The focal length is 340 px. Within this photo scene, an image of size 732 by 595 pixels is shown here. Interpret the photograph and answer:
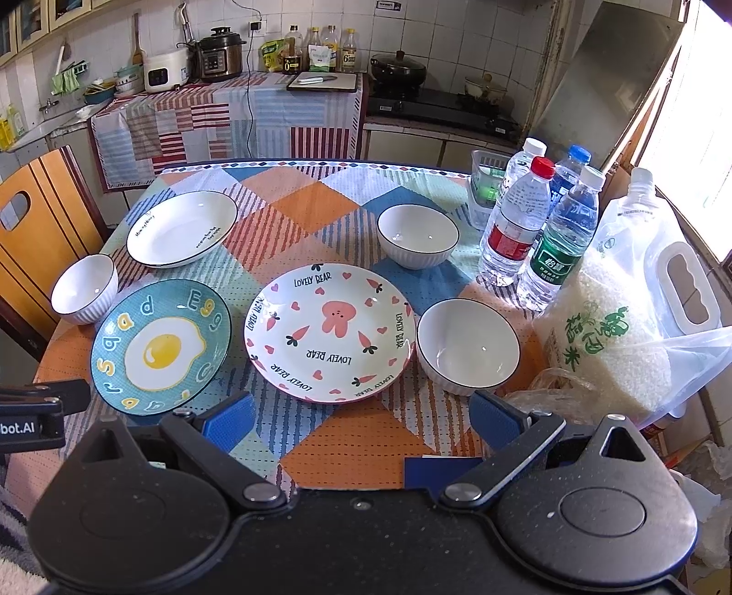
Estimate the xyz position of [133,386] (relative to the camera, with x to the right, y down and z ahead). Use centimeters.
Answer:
(-27.5, 8.2, 34.1)

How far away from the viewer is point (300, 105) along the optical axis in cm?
118.0

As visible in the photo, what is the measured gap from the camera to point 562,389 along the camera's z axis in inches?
12.91

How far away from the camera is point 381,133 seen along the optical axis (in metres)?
1.30

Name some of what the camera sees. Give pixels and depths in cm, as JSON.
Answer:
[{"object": "pink rabbit plate", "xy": [330, 332], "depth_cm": 41.3}, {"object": "kitchen counter", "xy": [229, 110], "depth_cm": 117.2}, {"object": "white plate", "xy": [182, 235], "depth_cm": 51.8}, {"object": "teal egg plate", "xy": [160, 346], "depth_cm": 37.9}, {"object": "small green basket", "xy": [487, 188], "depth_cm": 51.6}]

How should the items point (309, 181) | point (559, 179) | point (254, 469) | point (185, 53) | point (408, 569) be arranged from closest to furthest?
1. point (408, 569)
2. point (254, 469)
3. point (559, 179)
4. point (309, 181)
5. point (185, 53)

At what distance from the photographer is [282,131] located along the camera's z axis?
1272 millimetres

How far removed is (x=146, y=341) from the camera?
0.38 metres

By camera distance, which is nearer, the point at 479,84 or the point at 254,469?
the point at 254,469

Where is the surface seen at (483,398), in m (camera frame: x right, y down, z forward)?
(0.045, 0.029, 0.116)

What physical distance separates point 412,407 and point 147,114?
163.3cm

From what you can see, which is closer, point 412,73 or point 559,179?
point 559,179

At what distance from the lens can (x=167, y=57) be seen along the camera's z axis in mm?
1054

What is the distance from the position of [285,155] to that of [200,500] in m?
1.55

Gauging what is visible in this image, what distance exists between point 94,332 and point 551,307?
634 millimetres

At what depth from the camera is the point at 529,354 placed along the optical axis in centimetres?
41.7

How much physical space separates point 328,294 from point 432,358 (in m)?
0.16

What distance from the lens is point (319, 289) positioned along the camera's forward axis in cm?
44.9
